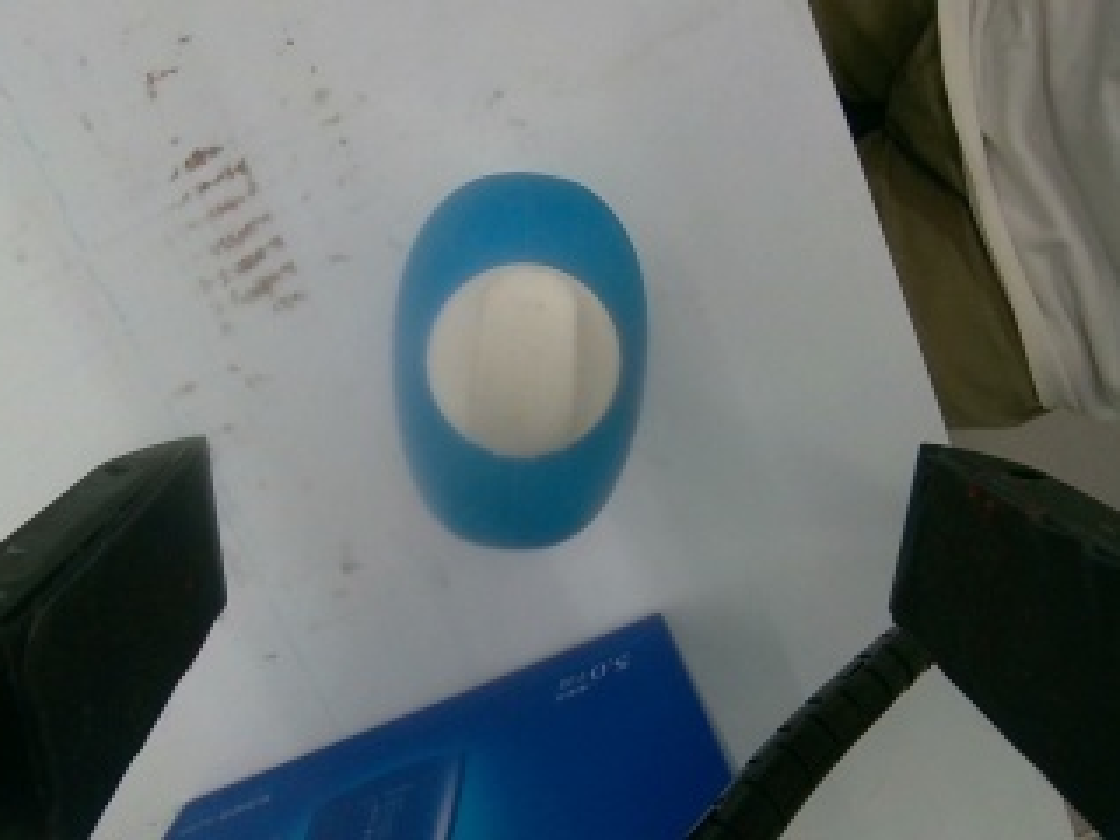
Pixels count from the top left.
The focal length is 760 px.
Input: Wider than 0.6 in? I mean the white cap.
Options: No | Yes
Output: Yes
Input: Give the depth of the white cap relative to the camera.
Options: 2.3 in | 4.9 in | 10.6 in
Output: 4.9 in
